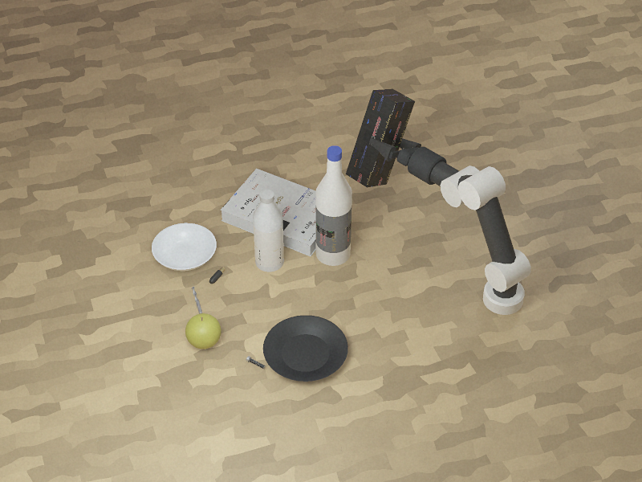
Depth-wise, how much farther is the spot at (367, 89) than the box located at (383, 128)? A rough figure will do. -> around 45 cm
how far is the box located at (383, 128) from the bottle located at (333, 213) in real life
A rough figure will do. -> around 24 cm
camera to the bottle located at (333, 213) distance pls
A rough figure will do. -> around 250 cm
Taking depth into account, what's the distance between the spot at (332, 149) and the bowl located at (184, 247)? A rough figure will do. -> around 44 cm
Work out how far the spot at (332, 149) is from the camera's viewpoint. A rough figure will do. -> around 242 cm
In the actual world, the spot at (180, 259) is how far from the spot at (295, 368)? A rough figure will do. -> around 39 cm
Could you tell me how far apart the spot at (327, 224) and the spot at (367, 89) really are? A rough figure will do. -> around 63 cm
